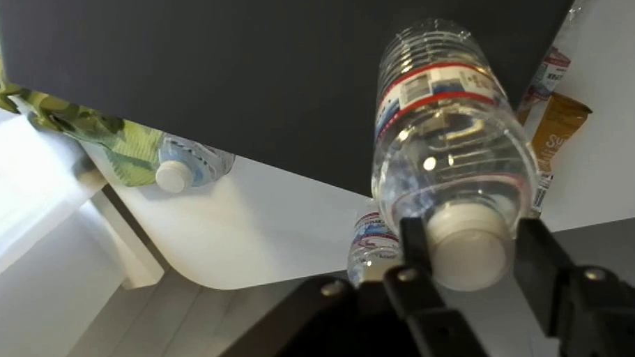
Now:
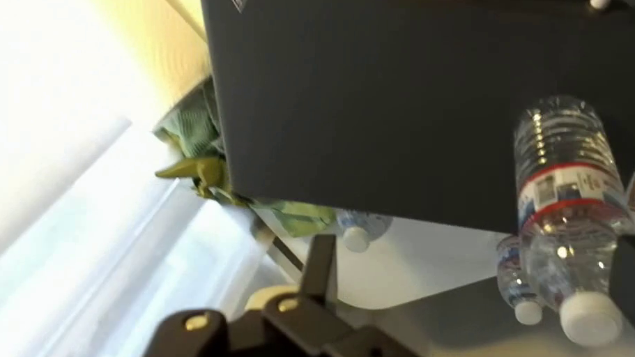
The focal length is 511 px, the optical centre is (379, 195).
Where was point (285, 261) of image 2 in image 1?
[115, 214]
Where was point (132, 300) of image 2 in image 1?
out of view
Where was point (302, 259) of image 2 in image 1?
[139, 218]
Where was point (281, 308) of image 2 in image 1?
on the gripper
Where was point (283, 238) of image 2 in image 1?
[116, 187]
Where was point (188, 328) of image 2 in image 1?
on the gripper
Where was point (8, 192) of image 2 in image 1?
out of view
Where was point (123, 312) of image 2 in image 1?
out of view
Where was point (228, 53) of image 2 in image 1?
out of view
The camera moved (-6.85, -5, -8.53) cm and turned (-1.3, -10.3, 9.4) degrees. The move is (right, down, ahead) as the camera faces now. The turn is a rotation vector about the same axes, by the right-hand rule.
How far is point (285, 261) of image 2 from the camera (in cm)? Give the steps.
Match in image 1: (115, 214)
Lens distortion: small
Without the rotation = (115, 214) rotated by (1.3, 10.3, -9.4) degrees = (228, 234)
Shift in x = 228 − 285 = -57 px
Pixels from centre = 228 − 379 = -151 px
Depth = (focal length × move right − pixels from centre × move ahead) / shift = (511 × (-6.85) − (-151) × (-8.53)) / (-57) = (-3500.35 − 1288.03) / (-57) = -4788.38 / (-57) = 84.0 cm
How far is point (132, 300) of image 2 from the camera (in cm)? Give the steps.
Match in image 1: out of view, so can't triangulate
Depth ≈ 58.6 cm
